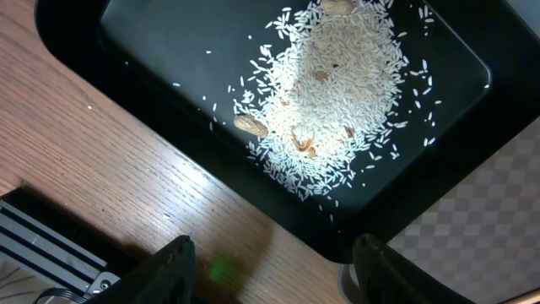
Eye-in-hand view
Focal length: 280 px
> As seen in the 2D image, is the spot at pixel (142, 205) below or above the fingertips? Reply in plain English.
In the 2D image, the spot at pixel (142, 205) is above the fingertips.
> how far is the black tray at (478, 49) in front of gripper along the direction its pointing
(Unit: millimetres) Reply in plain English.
Along where the gripper points, the separation between its tips and the black tray at (478, 49) is 127 mm.
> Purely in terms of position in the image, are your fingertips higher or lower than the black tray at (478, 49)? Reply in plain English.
In the image, the fingertips appear lower than the black tray at (478, 49).
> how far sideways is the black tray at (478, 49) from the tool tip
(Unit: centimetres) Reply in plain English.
The horizontal offset in the image from the tool tip to the black tray at (478, 49) is 14.2 cm right.
